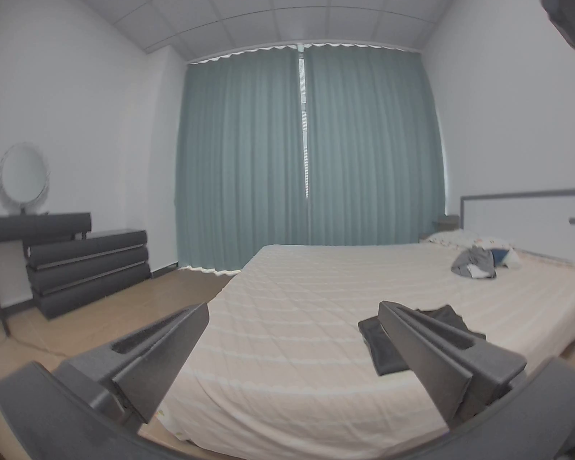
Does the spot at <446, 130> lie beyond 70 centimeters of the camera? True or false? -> true
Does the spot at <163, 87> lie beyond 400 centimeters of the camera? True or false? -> false
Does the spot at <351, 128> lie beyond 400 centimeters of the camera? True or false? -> false
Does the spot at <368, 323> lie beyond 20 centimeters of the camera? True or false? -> true
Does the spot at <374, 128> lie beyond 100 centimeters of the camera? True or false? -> true
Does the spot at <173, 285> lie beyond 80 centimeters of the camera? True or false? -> true
